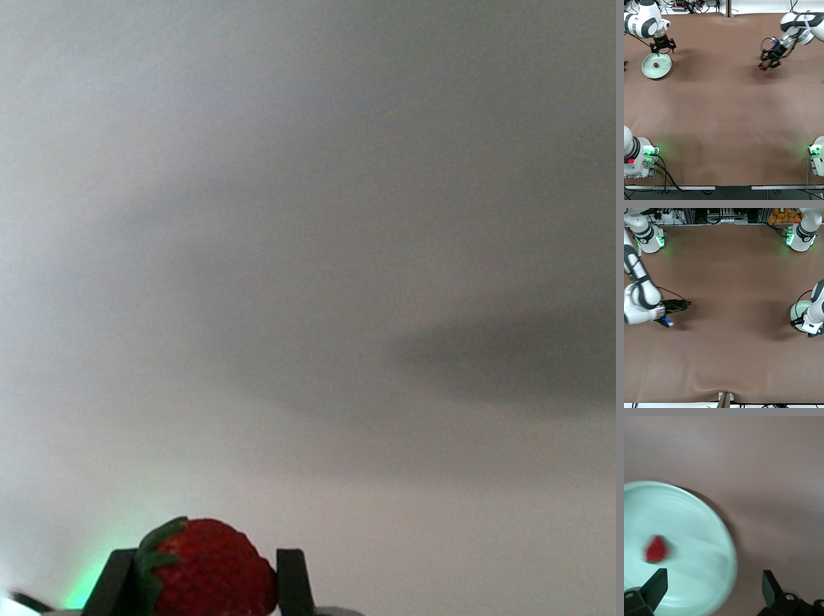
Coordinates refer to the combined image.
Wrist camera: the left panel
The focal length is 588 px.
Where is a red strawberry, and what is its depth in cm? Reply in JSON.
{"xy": [206, 584], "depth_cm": 13.9}
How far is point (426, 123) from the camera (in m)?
0.134
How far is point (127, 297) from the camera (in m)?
0.229
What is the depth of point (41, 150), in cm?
19.1
